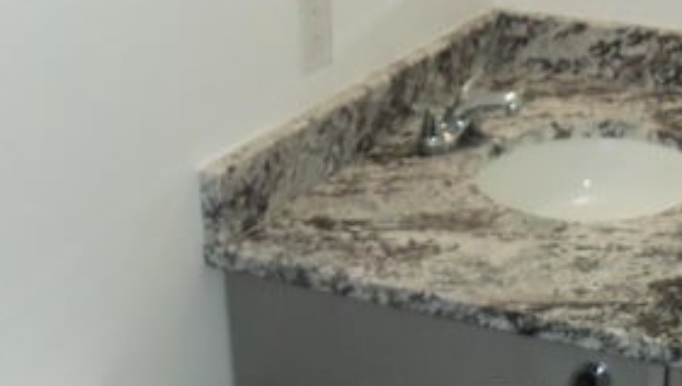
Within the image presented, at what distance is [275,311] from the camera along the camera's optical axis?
151cm

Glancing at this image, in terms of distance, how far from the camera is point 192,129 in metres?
1.45

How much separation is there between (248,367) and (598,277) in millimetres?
463

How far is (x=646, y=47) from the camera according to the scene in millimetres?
2068

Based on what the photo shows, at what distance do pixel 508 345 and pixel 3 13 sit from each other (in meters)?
0.62

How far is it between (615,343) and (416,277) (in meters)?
0.25

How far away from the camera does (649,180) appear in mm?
1876

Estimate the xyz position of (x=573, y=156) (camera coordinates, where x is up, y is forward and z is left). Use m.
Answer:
(0.06, 1.92, -0.37)

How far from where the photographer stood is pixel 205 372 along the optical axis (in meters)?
1.54

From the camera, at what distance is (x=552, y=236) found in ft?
4.91

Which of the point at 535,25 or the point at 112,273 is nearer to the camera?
the point at 112,273

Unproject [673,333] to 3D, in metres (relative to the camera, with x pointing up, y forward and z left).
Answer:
(-0.14, 1.25, -0.34)

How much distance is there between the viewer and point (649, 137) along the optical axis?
1881 mm

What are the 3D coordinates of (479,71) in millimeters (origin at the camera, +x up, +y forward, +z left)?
(207, 2114, -236)

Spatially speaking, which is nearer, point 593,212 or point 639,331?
point 639,331

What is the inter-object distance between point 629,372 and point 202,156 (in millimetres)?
554

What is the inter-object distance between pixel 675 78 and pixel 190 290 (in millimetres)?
978

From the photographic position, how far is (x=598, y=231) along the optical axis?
4.95 feet

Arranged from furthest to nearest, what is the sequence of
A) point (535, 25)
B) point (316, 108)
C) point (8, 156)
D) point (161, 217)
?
point (535, 25) > point (316, 108) > point (161, 217) > point (8, 156)

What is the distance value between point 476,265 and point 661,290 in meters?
0.22

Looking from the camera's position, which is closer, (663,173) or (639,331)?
(639,331)

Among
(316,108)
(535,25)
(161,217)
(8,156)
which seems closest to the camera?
(8,156)

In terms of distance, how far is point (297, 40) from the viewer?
161 centimetres
